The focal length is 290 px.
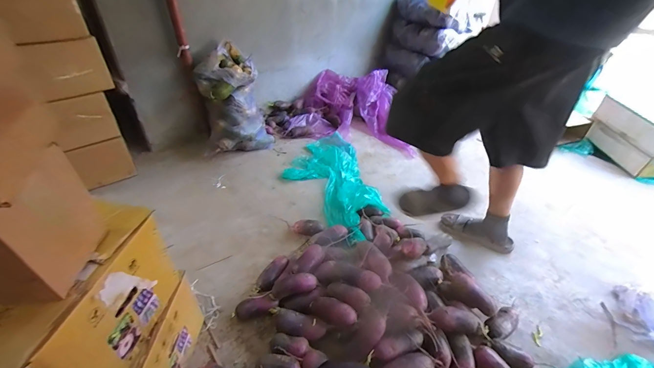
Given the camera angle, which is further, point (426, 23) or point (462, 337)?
point (426, 23)

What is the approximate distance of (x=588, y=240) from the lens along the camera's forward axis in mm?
1154

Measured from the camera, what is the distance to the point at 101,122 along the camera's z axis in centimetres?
135.7

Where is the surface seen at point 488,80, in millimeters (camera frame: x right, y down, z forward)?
(358, -229, 649)

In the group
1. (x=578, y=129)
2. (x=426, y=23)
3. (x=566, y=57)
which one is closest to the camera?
(x=566, y=57)

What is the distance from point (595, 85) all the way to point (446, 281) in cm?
211.7

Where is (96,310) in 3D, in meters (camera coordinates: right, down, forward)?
(-0.368, 0.201, 0.467)

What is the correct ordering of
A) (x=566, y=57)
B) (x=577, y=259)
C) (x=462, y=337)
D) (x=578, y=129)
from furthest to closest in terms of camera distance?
(x=578, y=129)
(x=577, y=259)
(x=462, y=337)
(x=566, y=57)

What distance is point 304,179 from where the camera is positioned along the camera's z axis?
4.650ft

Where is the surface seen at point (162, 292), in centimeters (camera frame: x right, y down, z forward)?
(-36.5, 24.1, 64.8)

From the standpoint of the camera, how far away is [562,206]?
1.327 m

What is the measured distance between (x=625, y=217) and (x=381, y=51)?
174.2cm

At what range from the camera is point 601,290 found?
986 mm

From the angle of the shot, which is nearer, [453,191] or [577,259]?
[453,191]

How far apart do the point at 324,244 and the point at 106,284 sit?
0.641 meters

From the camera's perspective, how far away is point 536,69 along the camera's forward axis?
24.19 inches

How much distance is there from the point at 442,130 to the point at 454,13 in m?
1.584

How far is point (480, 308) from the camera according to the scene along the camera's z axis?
873 mm

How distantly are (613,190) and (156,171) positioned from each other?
2.363m

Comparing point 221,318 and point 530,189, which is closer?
point 221,318

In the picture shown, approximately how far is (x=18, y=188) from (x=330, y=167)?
1.152m

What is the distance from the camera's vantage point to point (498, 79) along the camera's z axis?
2.112 feet

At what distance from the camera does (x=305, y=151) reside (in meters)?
1.631
